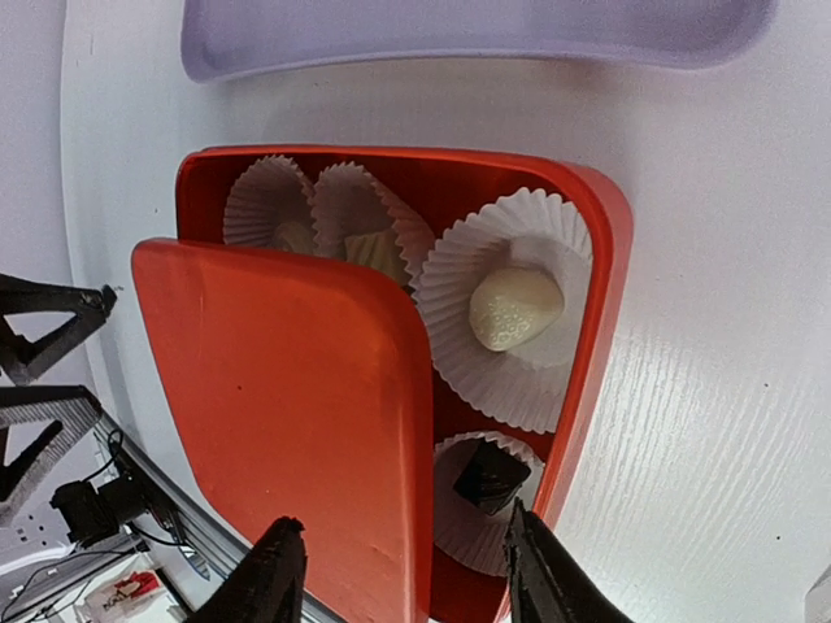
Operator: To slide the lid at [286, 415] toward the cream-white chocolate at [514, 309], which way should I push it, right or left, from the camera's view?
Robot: Right
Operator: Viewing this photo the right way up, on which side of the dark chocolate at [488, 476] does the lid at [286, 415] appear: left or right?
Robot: Left
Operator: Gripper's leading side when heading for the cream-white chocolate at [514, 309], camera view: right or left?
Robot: Right
